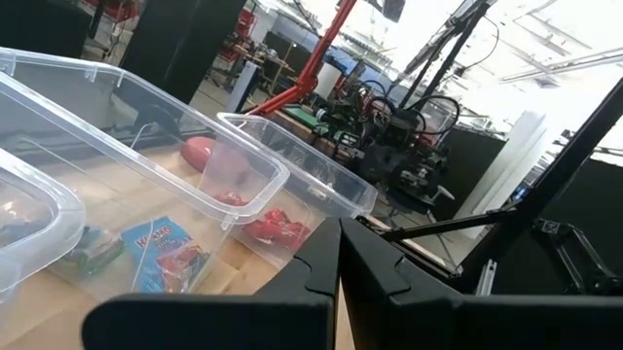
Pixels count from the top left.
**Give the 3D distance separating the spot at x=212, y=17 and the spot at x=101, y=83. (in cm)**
The distance is about 298.2cm.

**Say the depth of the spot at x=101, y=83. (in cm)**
It's roughly 39.0cm from the lens.

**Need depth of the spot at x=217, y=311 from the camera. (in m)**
It's roughly 0.035m from the lens.

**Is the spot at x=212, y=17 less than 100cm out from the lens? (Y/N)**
N

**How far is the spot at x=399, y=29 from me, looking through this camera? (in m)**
Estimated at 4.414m.

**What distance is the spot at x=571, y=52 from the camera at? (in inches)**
Roughly 152.3in from the viewpoint.

